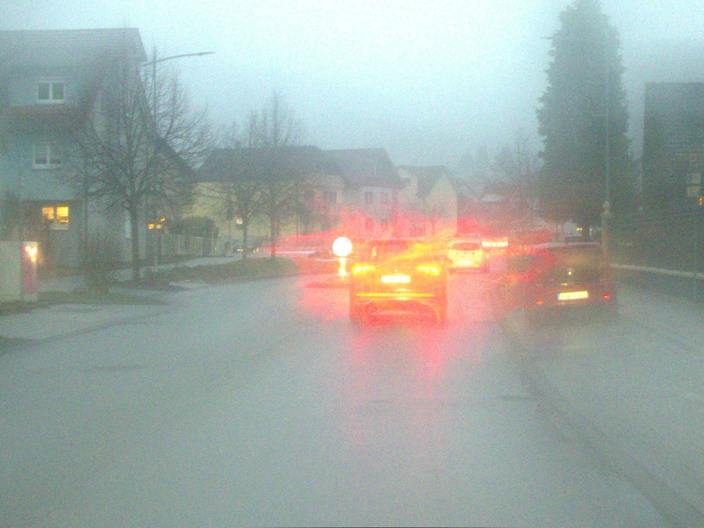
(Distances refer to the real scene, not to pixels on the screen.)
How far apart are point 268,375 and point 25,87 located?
5059 centimetres

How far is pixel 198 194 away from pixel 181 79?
4534 mm

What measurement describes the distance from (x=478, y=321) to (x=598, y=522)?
18953mm

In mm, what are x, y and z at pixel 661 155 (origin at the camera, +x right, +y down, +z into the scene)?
(9798, -3420, 47622)

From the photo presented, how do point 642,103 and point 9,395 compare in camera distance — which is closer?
point 9,395

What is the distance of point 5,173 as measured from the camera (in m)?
54.7

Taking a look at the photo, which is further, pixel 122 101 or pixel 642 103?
pixel 642 103

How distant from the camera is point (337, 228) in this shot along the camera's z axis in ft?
159

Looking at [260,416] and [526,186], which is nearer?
[260,416]

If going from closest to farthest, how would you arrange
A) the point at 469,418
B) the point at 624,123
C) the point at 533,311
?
the point at 469,418 → the point at 533,311 → the point at 624,123

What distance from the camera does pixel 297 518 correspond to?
8464 millimetres

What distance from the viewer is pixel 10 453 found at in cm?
1100

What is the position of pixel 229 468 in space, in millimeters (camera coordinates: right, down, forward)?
(-827, 1377, 10210)

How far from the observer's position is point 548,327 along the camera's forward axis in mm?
26420

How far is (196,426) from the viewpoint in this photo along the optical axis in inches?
499

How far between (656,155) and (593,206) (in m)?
11.1

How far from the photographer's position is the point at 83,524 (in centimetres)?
824

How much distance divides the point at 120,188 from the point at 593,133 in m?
19.9

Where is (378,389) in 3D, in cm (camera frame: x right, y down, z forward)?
(29, 135, 1631)

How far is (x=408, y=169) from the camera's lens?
48.3 m

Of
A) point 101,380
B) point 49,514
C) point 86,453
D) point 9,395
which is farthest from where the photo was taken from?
point 101,380

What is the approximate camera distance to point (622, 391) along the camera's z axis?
52.7 ft

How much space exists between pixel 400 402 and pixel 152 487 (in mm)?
5366
